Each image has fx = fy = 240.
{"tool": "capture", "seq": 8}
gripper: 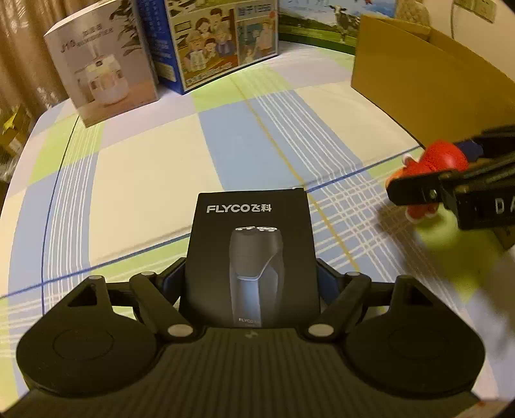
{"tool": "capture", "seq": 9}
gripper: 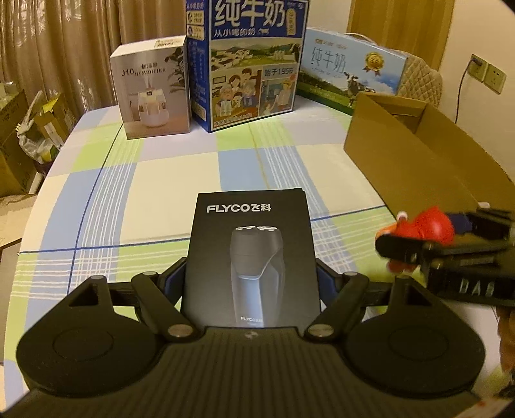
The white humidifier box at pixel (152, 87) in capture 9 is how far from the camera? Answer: Around 369 mm.
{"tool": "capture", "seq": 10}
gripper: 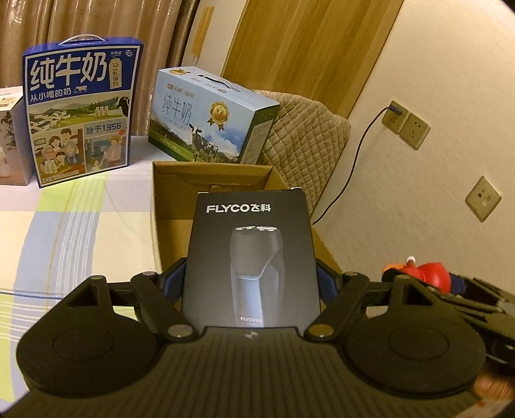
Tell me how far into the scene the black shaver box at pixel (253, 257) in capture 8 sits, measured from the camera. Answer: 136 mm.
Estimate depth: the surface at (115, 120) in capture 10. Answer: Depth: 404 mm.
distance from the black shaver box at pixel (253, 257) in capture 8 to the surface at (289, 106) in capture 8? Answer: Around 238 mm, point to point.
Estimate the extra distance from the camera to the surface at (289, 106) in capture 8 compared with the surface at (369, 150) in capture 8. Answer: By about 52 mm.
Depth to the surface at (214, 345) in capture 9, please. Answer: That's 54 mm.
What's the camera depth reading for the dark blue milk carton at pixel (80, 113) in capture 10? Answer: It's roughly 338 mm from the lens.
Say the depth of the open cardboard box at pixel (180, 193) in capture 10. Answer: Close to 398 mm.
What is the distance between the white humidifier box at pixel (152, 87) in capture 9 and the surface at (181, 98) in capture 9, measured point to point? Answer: About 60 mm.
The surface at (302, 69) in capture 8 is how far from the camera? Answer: Estimated at 377 mm.
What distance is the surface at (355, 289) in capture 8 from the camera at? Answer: The camera is 85 mm from the surface at (355, 289) in capture 8.
